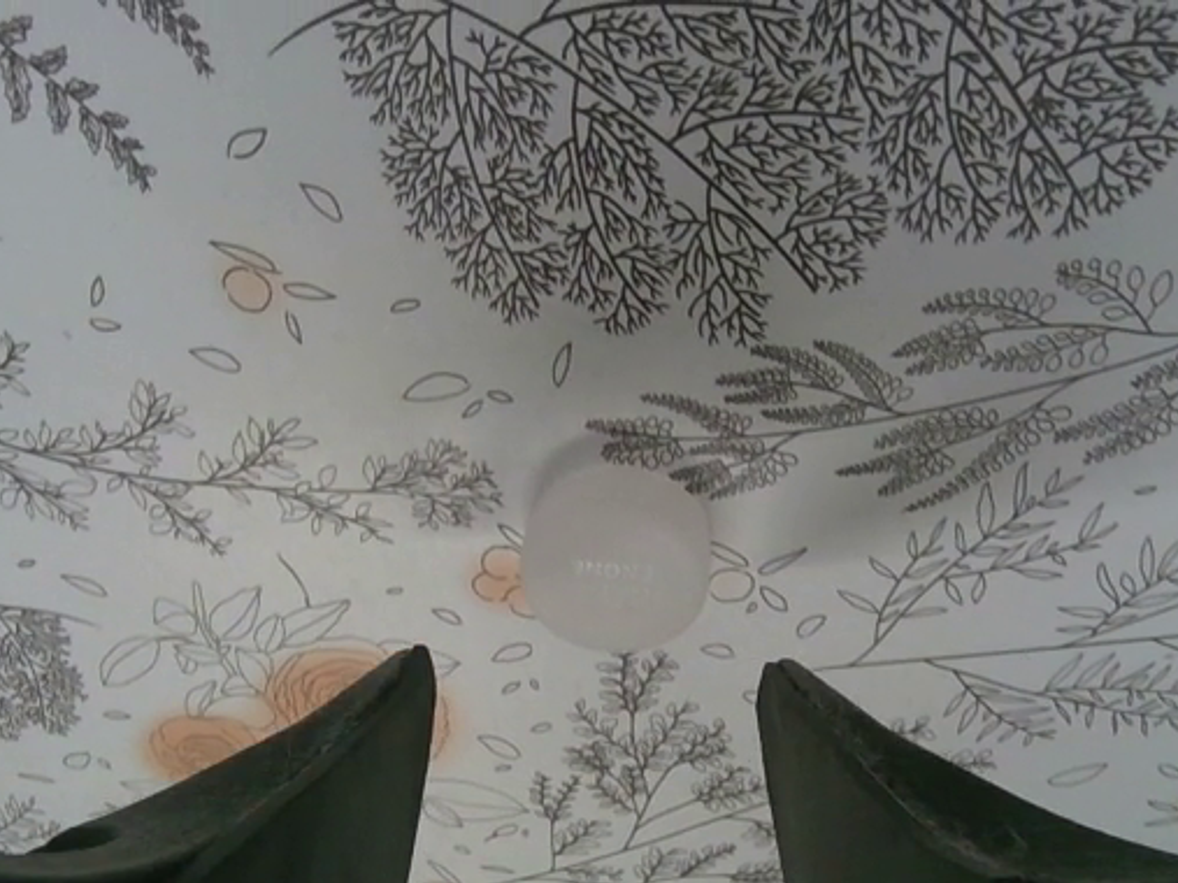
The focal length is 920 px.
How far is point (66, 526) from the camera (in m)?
0.170
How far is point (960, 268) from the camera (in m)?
0.130
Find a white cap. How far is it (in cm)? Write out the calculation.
Position in the image: (621, 551)
Edge pixels: (523, 557), (709, 557)
Size in the image = 709 - 523 = 186 px
Actual size ~ 3.3 cm
Distance from the camera = focal length * actual size / size in the image = 920 * 3.3 / 186 = 16.3 cm
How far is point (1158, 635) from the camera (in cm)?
16.5
